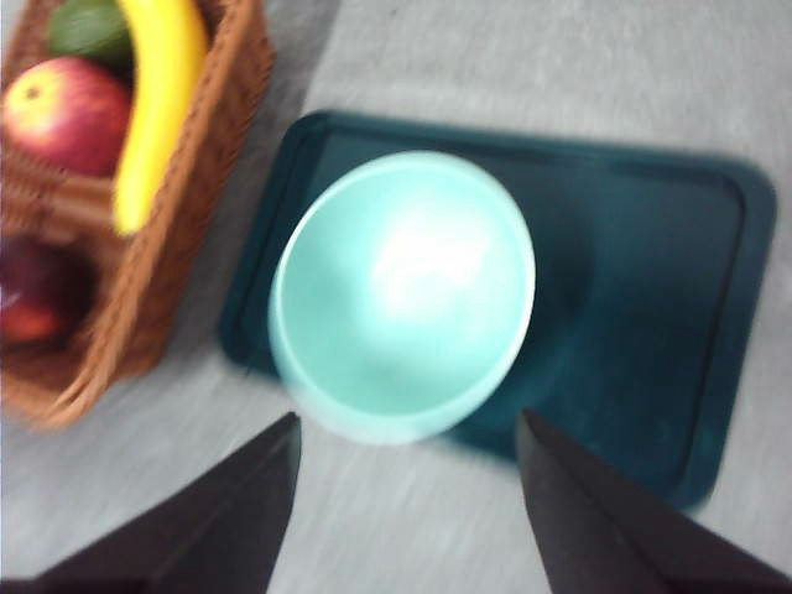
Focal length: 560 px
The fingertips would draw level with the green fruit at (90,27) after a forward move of 0.277 meters.
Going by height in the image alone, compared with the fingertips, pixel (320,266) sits higher.
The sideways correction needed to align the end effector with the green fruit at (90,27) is 0.194 meters to the left.
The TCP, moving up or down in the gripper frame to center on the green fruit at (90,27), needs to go 0.101 meters up.
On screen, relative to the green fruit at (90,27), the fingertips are lower.
